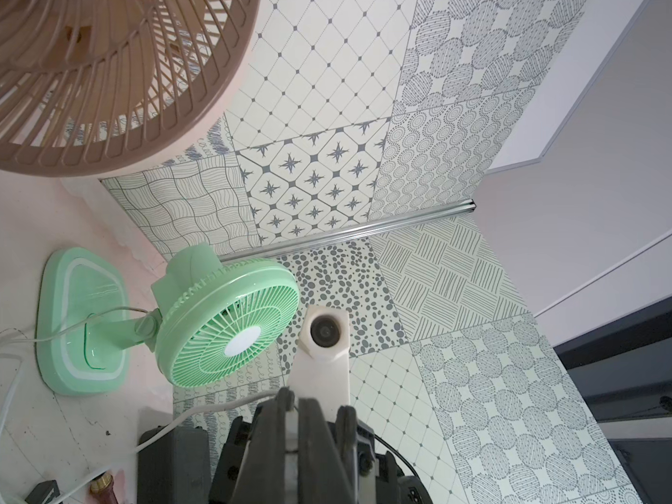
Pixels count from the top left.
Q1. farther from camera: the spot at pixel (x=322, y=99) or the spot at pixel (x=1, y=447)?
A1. spot at pixel (x=322, y=99)

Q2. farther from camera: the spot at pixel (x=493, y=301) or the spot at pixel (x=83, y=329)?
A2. spot at pixel (x=493, y=301)

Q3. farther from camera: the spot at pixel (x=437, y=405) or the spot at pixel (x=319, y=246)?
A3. spot at pixel (x=319, y=246)

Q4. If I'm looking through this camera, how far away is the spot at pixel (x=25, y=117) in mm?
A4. 150

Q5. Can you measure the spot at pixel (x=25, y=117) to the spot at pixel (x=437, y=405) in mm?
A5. 890

